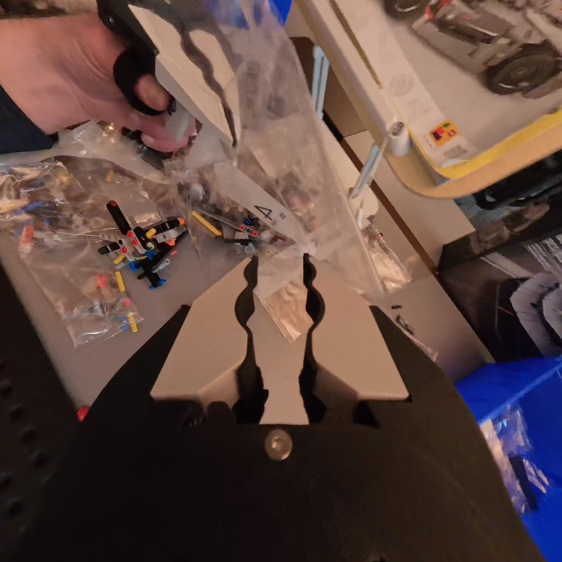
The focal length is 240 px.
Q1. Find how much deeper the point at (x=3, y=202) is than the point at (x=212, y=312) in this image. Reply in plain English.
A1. That's about 136 millimetres.

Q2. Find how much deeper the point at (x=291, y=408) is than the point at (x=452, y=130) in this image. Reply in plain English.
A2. That's about 87 millimetres.

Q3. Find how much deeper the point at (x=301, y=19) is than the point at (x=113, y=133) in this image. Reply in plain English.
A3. That's about 228 millimetres.

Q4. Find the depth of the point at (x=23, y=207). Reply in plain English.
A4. It's roughly 241 millimetres from the lens.

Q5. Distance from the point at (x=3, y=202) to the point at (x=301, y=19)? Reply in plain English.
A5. 658 millimetres

